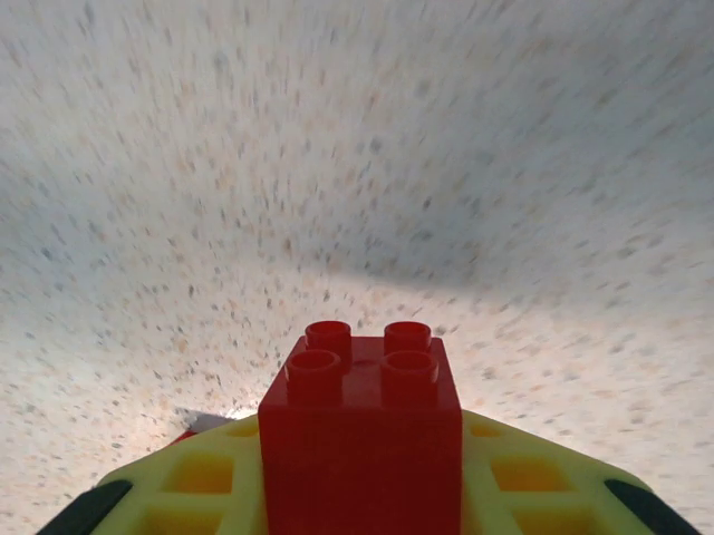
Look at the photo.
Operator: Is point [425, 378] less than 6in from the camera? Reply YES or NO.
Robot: YES.
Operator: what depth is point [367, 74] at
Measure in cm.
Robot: Approximately 16.4cm.
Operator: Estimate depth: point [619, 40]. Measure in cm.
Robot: Depth: 14.8cm.
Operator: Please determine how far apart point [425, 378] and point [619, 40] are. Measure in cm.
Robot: My estimate is 14.9cm.
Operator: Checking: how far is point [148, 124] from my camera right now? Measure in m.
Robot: Point [148, 124] sits about 0.182m away.
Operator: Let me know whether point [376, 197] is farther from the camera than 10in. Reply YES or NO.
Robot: NO.
